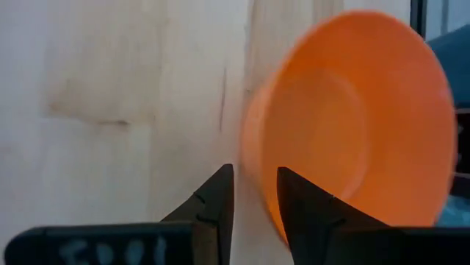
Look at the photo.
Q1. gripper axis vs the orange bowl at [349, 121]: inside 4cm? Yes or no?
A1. No.

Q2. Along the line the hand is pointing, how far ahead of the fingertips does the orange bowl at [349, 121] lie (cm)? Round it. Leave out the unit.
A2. 5

